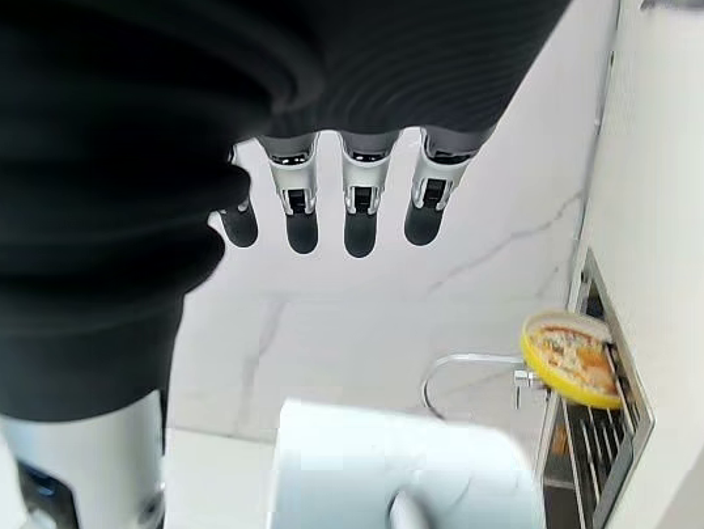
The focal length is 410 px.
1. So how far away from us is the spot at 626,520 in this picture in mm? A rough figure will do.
487
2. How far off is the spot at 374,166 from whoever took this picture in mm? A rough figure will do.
167
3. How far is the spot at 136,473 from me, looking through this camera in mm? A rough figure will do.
63
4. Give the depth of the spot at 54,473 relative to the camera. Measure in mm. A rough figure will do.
55
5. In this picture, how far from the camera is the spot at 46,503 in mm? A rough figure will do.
57
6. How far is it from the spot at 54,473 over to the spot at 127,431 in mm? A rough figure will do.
11
